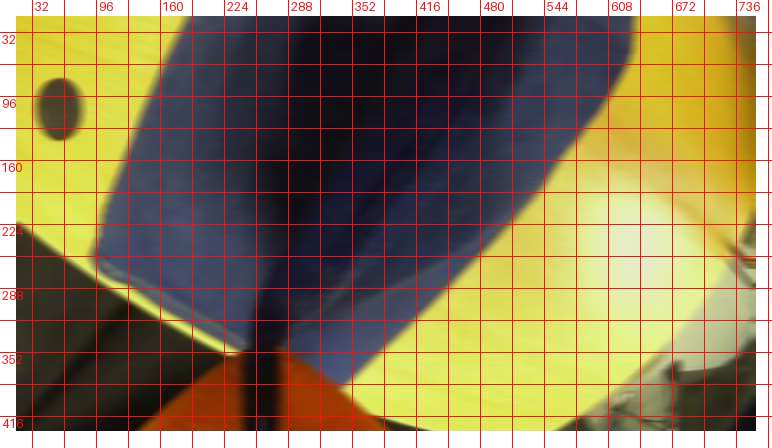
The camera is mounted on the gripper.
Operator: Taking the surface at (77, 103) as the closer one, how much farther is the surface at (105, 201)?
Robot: 1.2 in
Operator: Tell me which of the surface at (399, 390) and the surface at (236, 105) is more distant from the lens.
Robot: the surface at (399, 390)
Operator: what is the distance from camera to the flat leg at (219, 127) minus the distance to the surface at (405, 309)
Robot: -1.9 in
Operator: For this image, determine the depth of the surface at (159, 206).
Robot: 7.4 in
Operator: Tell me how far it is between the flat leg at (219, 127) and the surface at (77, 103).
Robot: 4.2 in
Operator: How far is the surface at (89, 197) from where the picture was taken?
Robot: 7.3 in
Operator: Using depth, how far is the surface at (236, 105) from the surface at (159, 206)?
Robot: 3.4 in
